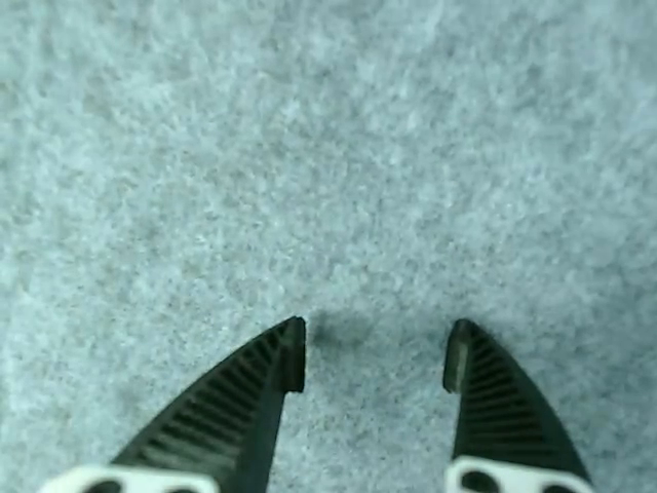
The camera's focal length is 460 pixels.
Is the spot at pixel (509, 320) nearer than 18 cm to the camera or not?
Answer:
yes
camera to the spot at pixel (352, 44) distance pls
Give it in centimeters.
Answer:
roughly 10.2 cm
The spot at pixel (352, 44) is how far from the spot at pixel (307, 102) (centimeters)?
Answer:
roughly 1.6 cm
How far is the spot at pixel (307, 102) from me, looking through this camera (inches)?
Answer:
roughly 4.2 in
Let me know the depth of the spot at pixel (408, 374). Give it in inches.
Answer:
roughly 4.9 in
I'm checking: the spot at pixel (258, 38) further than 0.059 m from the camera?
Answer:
yes
